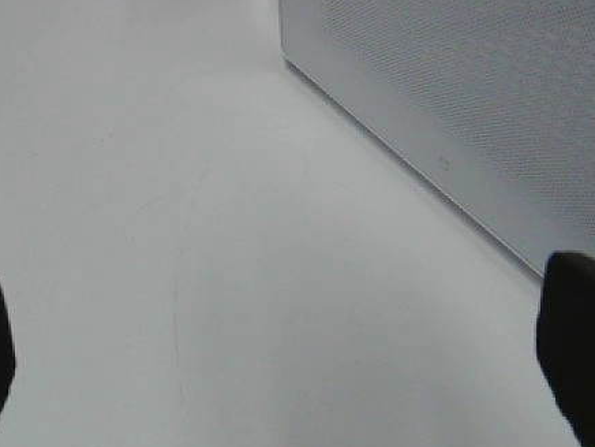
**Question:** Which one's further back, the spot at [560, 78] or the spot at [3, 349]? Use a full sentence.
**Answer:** In terms of distance to the camera, between the spot at [560, 78] and the spot at [3, 349] the larger belongs to the spot at [560, 78].

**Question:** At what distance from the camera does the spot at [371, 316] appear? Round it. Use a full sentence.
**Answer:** Looking through the camera, the spot at [371, 316] is about 34 centimetres away.

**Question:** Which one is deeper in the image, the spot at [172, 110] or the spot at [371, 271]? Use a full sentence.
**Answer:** Of the spot at [371, 271] and the spot at [172, 110], the one farther from the camera is the spot at [172, 110].

